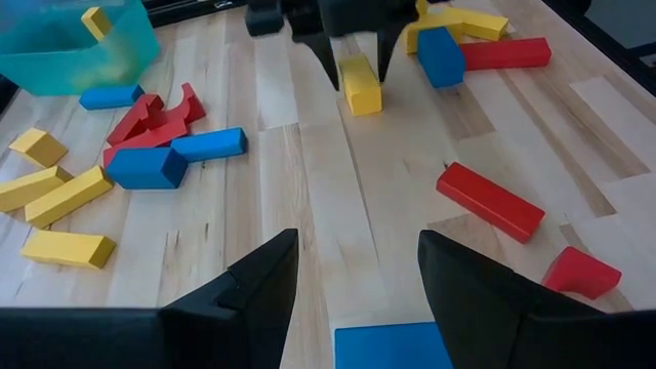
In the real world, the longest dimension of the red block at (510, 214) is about 75 mm.
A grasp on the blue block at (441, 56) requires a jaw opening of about 39 mm.
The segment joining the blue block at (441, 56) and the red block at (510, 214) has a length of 173 mm.
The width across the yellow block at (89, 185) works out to 27 mm.
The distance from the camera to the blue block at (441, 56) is 324 mm.
